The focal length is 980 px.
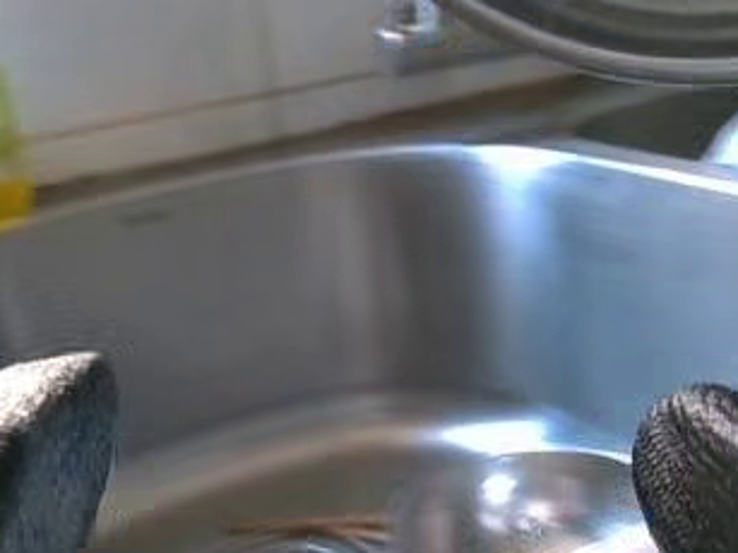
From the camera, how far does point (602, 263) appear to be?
56.4cm

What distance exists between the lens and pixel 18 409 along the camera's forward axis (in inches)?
3.09

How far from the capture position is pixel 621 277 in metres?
0.553

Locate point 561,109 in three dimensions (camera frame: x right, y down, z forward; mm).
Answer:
(136, -118, 707)

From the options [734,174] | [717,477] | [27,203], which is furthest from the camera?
[27,203]

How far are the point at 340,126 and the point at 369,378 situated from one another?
186 millimetres

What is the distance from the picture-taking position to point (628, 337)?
1.826 feet

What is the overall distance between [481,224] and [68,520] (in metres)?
0.547

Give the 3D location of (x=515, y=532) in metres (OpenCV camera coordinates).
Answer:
(0.074, 0.130, 0.493)

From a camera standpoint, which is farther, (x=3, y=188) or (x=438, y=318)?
(x=438, y=318)

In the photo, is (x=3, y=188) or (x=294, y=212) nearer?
(x=3, y=188)

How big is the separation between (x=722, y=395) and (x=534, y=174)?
1.668 ft

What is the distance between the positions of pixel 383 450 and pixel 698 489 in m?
0.572

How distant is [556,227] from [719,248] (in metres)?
0.113

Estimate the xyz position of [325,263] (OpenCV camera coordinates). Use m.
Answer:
(-0.029, -0.008, 0.650)

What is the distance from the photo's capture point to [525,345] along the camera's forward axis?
618mm

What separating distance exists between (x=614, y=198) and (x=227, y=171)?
0.244 m

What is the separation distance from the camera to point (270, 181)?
63.4 cm

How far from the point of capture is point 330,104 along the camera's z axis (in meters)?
0.715

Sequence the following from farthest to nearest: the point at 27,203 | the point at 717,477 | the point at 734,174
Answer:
the point at 27,203
the point at 734,174
the point at 717,477

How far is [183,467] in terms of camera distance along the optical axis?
2.101ft

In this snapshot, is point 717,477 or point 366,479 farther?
point 366,479

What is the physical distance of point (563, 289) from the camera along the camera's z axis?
59.0cm
